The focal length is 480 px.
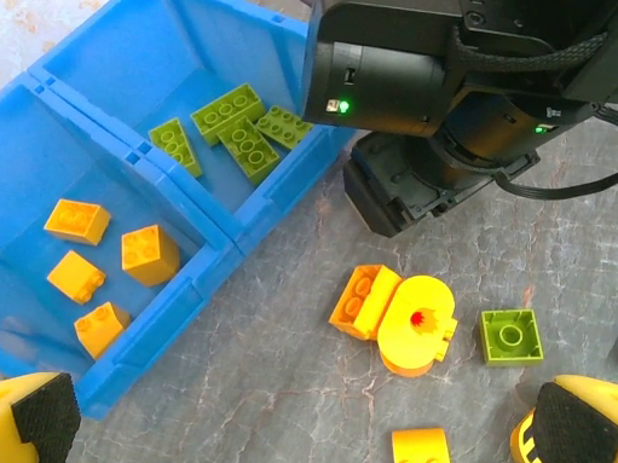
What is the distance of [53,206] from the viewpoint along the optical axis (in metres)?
0.46

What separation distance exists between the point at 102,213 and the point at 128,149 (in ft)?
0.41

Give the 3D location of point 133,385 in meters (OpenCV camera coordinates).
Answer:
(-0.134, 0.117, 0.361)

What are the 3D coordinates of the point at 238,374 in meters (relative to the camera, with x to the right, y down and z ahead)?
(-0.051, 0.104, 0.349)

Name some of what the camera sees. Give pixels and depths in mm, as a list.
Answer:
- orange brick (361, 300): 329 mm
- small green square (513, 336): 309 mm
- orange gear (414, 323): 307 mm

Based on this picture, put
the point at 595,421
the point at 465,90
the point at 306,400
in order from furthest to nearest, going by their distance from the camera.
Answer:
the point at 306,400 → the point at 465,90 → the point at 595,421

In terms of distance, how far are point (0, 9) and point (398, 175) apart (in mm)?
436

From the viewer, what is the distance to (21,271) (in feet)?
1.42

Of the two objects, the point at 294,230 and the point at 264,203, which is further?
the point at 294,230

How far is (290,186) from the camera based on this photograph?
1.201 feet

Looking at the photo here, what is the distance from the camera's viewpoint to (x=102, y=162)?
0.45 m

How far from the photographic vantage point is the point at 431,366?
0.32 metres

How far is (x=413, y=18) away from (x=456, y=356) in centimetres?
23.2

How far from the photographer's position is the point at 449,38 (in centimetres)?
17.1

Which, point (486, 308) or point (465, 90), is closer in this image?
point (465, 90)

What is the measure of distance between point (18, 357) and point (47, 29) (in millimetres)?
375

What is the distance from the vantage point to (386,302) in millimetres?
321

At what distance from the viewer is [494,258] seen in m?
0.35
